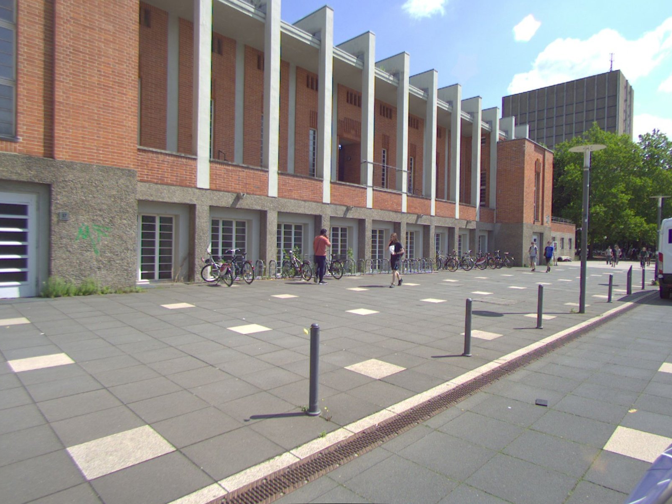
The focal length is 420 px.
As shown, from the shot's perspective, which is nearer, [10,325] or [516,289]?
[10,325]

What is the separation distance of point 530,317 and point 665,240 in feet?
24.1

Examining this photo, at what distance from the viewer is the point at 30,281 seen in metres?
9.62

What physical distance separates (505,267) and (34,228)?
2543 cm

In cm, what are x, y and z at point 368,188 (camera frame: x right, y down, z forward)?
(158, -299, 2052)

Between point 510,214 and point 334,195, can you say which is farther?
point 510,214

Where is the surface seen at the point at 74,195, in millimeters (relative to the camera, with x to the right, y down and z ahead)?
(-6161, -1271, 9860)

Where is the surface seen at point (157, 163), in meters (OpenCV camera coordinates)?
(-5.65, -2.71, 13.25)

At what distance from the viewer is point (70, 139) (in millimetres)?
9788

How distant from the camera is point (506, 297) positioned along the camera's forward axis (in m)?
12.0

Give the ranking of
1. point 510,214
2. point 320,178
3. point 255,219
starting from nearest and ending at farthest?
1. point 255,219
2. point 320,178
3. point 510,214

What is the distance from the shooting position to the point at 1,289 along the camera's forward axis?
9255 mm

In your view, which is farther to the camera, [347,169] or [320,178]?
[347,169]

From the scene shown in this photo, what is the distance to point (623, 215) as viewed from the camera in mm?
53556

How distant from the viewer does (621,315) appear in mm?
9669

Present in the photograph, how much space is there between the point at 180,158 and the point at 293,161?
7.40m

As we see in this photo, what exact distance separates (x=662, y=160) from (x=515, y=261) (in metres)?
43.4

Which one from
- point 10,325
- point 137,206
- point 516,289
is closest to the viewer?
point 10,325

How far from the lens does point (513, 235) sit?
30.2m

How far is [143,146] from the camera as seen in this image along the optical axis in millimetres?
12877

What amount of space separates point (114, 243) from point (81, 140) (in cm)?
248

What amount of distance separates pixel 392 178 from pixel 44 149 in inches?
767

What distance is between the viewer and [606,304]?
1130 cm
